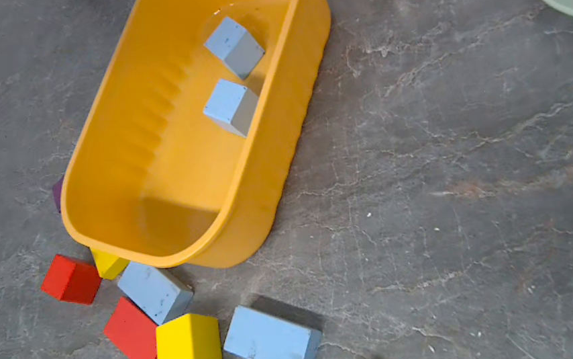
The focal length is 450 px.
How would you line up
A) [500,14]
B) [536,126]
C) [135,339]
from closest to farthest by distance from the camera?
[536,126], [500,14], [135,339]

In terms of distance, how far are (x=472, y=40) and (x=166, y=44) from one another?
0.258 meters

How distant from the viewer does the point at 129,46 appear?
39.0cm

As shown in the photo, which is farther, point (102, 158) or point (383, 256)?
point (102, 158)

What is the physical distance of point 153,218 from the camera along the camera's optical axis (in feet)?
1.290

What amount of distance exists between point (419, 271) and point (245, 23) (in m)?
0.263

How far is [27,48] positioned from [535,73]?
0.589 m

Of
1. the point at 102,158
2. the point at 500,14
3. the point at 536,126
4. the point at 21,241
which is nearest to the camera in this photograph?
the point at 536,126

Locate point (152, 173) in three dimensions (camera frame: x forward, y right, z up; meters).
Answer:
(0.408, -0.112, 0.004)

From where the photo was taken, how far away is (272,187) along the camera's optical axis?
311mm

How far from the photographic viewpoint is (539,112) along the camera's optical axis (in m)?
0.257

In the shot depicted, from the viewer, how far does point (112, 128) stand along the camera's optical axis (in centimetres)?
38.4

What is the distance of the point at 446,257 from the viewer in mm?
258

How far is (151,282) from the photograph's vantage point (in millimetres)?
353

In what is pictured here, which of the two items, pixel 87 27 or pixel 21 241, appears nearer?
pixel 21 241

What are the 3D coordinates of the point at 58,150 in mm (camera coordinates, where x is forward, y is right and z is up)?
(504, -231, 26)

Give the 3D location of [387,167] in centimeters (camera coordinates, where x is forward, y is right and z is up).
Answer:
(29.9, 7.0, 0.7)

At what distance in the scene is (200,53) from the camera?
43.3 cm

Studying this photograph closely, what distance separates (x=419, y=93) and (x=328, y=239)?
114 mm

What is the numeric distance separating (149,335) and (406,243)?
19.5 centimetres

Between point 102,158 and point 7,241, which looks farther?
point 7,241

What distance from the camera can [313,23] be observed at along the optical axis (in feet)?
1.068

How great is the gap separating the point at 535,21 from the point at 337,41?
14.6cm
